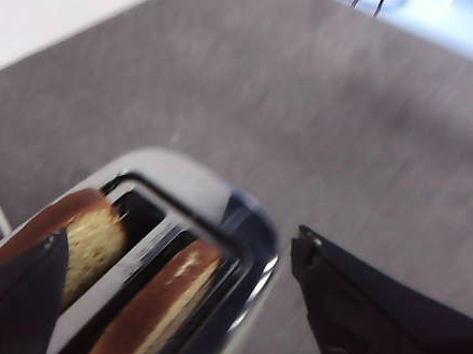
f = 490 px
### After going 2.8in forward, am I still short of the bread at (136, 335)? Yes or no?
yes

